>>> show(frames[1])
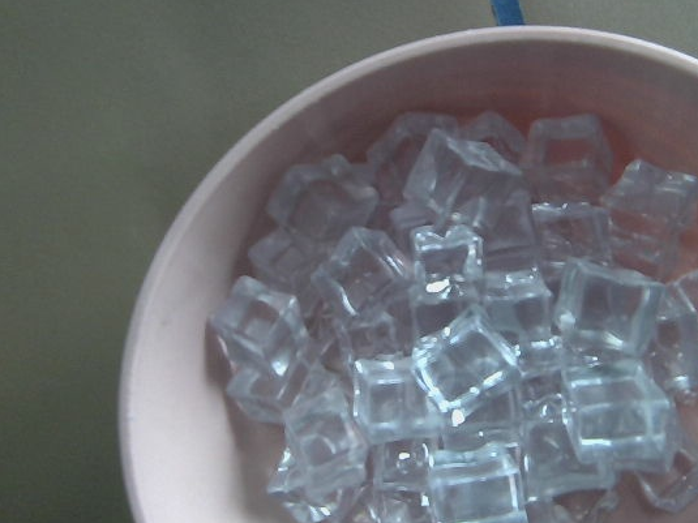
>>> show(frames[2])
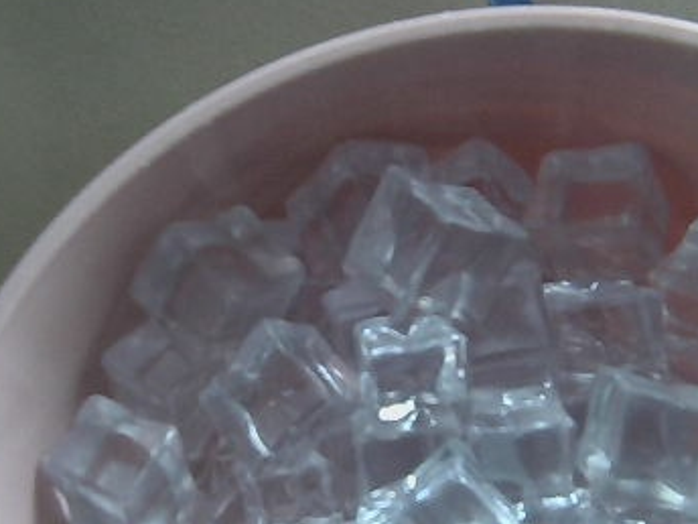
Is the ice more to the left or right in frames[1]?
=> right
